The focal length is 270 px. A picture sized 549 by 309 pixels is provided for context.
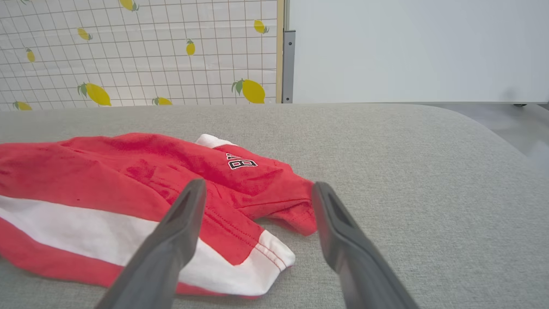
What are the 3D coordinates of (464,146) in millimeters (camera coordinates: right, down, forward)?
(245, -10, 368)

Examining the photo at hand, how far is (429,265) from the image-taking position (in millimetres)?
214

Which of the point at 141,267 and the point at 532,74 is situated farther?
the point at 532,74

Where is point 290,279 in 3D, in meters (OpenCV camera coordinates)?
(0.012, 0.093, 0.200)

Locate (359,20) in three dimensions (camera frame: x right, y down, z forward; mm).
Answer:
(291, -457, 963)

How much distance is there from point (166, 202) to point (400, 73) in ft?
3.56

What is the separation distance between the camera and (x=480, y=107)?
4.059 feet

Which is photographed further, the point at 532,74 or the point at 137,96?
the point at 532,74

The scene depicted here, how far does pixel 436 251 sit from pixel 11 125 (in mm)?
606

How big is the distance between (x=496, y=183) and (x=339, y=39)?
32.20 inches

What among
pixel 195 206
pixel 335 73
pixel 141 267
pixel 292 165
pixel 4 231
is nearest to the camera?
pixel 141 267

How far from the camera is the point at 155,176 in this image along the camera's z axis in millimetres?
232

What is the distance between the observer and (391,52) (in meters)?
1.03

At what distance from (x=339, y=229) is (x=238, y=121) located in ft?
1.11

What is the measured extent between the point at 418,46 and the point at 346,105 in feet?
2.39

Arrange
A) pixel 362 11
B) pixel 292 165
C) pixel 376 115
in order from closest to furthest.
pixel 292 165 → pixel 376 115 → pixel 362 11

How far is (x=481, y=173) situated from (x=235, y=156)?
0.27 metres

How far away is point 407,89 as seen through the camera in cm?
110.5

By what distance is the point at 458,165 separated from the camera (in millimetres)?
329

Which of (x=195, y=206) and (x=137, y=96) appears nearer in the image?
(x=195, y=206)

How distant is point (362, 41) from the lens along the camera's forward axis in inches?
39.46

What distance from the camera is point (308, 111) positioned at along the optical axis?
1.478ft

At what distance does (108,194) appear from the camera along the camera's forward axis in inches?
8.60
